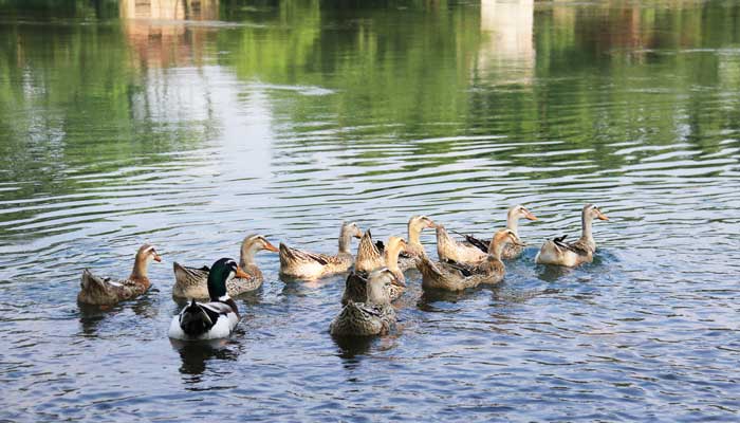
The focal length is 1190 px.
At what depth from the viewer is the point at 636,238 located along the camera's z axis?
20.5 meters

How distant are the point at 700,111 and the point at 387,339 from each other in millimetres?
23059

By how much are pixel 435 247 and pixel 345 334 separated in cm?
575

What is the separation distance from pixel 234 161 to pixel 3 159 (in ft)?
19.2

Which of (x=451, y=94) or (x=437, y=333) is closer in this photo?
(x=437, y=333)

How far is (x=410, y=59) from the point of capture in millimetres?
51344

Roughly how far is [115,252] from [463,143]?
1300 centimetres

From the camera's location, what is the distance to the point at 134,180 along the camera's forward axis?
88.1 ft

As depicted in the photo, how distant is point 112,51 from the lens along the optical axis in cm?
5522

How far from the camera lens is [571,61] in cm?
5019

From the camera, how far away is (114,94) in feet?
134

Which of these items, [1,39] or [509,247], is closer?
[509,247]

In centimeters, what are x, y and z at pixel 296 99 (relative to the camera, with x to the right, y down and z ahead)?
(-245, -371, 3959)

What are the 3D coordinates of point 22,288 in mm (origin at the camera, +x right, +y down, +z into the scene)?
(-5227, 1154, 17891)

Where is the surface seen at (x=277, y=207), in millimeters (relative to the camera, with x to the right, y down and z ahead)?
(-1841, -74, 23656)

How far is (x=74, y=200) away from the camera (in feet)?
81.0

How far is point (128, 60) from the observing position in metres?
51.4

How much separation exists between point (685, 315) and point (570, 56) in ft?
122

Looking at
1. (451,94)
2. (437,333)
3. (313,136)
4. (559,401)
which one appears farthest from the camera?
(451,94)

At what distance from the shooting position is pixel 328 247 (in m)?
20.6

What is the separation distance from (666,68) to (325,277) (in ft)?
103

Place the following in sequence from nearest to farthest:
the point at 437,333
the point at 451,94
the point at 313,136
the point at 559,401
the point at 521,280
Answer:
1. the point at 559,401
2. the point at 437,333
3. the point at 521,280
4. the point at 313,136
5. the point at 451,94

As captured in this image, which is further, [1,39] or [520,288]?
[1,39]
